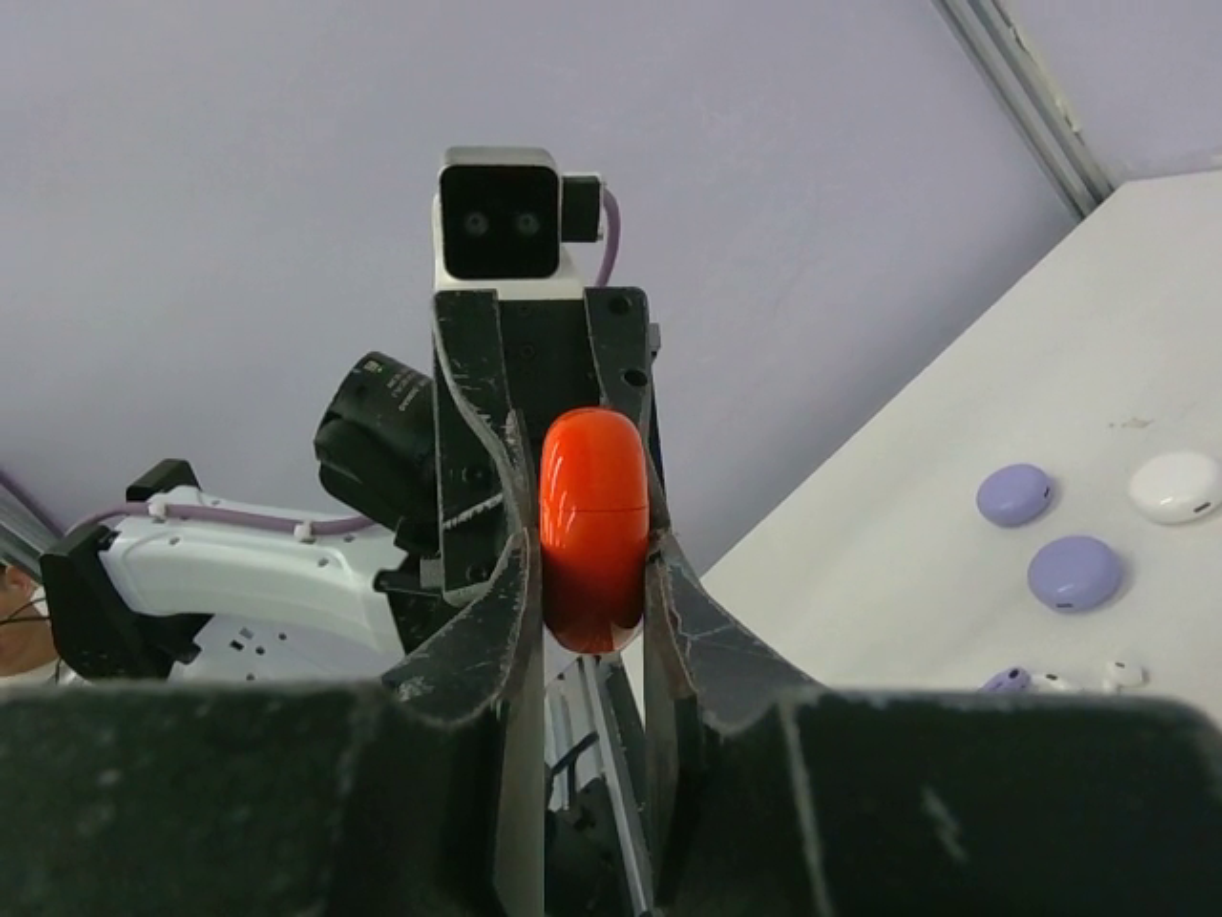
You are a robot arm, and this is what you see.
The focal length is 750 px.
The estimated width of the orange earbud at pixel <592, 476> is 0.019m.
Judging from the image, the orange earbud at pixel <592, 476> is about 0.044m long.
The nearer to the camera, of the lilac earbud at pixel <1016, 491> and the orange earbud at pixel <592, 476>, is the orange earbud.
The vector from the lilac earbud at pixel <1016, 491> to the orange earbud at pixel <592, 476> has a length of 0.473m.
